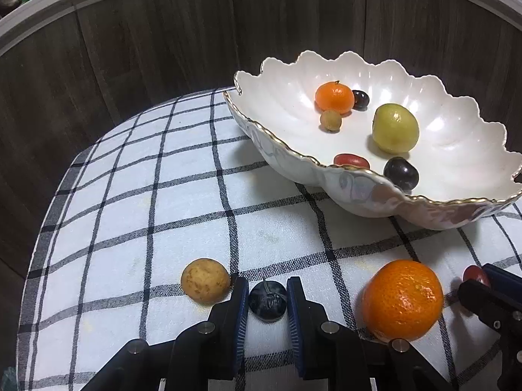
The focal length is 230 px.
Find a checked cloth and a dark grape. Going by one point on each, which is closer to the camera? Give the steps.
Checked cloth: at (126, 209), depth ≈ 17.9 cm
Dark grape: at (267, 301), depth ≈ 11.5 cm
Comparison: 11.5 < 17.9
Answer: dark grape
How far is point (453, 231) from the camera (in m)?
0.143
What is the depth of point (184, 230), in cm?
16.2
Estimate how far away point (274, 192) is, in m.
0.181
